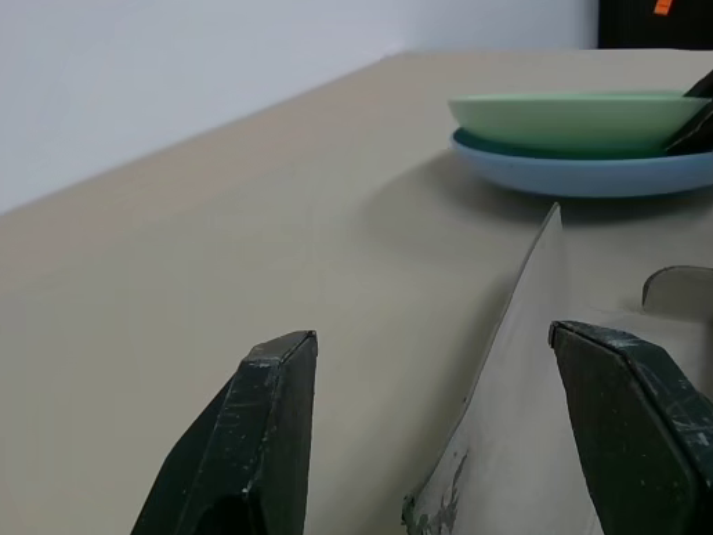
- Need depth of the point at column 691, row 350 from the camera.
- 8.1 inches
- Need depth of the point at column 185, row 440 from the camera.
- 2.7 inches
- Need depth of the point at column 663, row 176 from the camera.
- 10.6 inches
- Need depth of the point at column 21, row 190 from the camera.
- 21.4 inches
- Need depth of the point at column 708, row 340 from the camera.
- 8.2 inches
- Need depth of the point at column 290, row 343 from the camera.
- 3.5 inches
